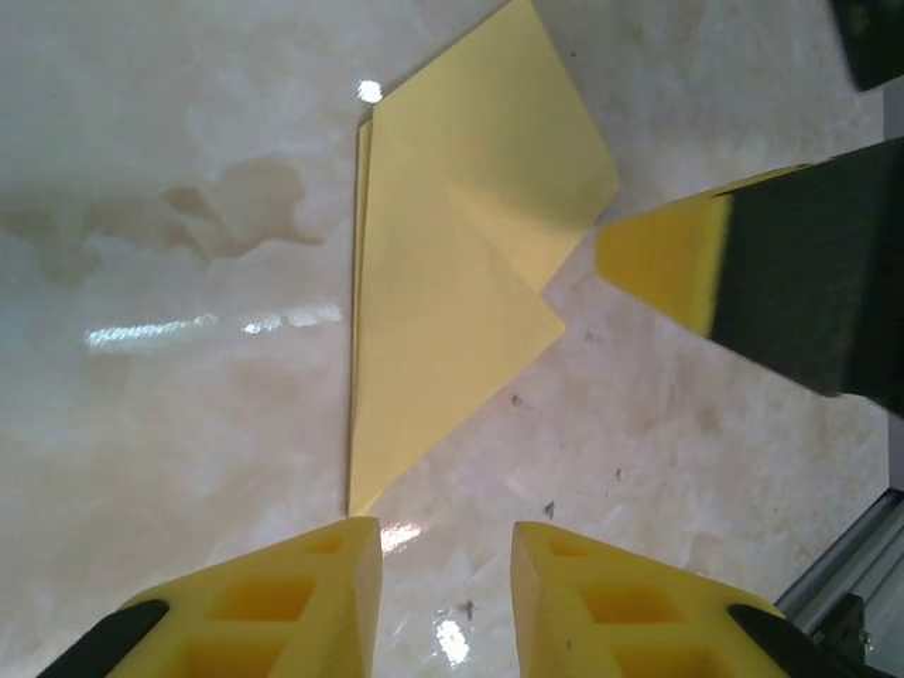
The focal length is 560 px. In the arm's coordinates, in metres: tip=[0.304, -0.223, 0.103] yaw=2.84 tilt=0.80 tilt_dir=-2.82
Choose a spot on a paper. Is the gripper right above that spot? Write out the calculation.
Paper: pixel (488, 170)
Going straight down, the gripper lands at: (248, 453)
Offset right in the picture ~ 0.092 m
Offset up in the picture ~ 0.099 m
Picture right, in the arm's axes = (cos(yaw), sin(yaw)) = (cos(2.84), sin(2.84)) = (-0.955, 0.297)
Picture up, in the arm's axes = (-sin(yaw), cos(yaw)) = (-0.297, -0.955)
Move = offset right * picture right + offset up * picture up = 0.092 * (-0.955, 0.297) + 0.099 * (-0.297, -0.955) = (-0.117, -0.067) m
Goal = tip + move = (0.304, -0.223) + (-0.117, -0.067) = (0.187, -0.290) m
Distance to move = sqrt((-0.117)**2 + (-0.067)**2) = 0.135 m
Lined up (within 0.02 m)? 0.135 >= 0.02, so no
